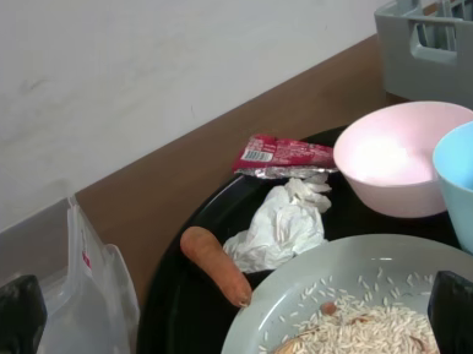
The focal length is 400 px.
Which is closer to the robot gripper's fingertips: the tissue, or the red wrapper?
the tissue

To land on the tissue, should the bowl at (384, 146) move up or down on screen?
down

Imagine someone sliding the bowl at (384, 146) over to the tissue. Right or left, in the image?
left

